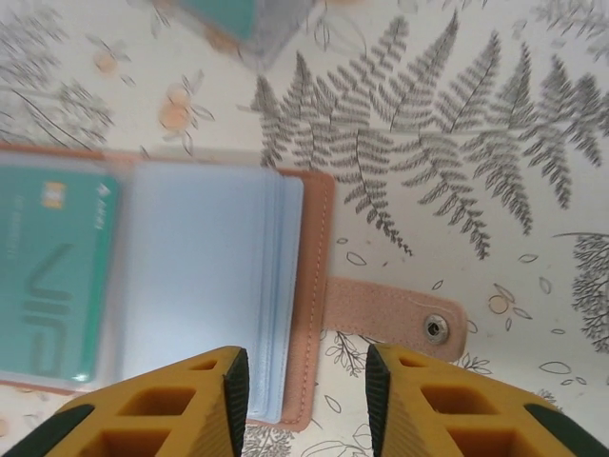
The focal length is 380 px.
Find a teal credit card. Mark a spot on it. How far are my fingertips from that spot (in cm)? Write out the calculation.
Where the fingertips would meet: at (307, 364), depth ≈ 9.4 cm
Teal credit card: at (58, 213), depth ≈ 15.8 cm
Forward = object depth - fingertip depth = 15.8 - 9.4 = 6.4 cm
Right of the fingertips ≈ -10.5 cm
Down from the fingertips ≈ -4.0 cm
Distance = √(forward² + right² + down²) = √(6.4² + (-10.5)² + (-4.0)²) = 12.9 cm
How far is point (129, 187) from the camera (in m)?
0.164
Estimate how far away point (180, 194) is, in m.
0.162
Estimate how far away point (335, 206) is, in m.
0.156
